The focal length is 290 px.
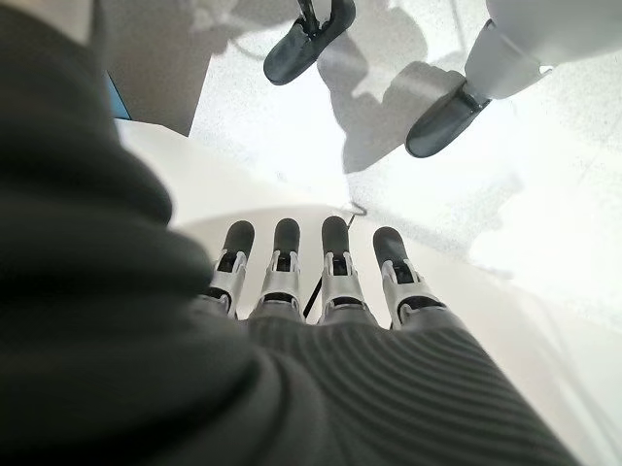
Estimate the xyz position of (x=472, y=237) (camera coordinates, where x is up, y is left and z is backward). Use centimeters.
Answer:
(-0.5, -30.5, -47.4)

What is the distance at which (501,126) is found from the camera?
1.412 feet

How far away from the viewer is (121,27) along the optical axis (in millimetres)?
590

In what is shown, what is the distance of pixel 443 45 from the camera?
0.427m

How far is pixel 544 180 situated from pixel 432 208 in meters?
0.155

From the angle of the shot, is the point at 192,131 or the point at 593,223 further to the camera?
the point at 192,131

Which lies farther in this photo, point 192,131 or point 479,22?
point 192,131

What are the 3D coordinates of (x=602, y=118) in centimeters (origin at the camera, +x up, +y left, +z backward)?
(15.7, -42.8, -37.8)

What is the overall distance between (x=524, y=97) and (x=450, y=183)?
149mm

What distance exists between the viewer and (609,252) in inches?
16.51

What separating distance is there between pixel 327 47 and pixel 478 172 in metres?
0.317

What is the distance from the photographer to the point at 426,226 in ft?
1.614

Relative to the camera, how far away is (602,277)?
0.428 m

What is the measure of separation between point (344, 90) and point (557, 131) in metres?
0.312

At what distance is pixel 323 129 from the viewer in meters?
0.508

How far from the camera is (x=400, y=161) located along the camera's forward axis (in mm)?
487

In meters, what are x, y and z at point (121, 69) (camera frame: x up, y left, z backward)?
(0.349, 0.348, -0.608)

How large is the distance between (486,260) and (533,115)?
0.225 m

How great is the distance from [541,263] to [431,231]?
16.8 cm

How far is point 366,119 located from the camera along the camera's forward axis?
47.7 cm
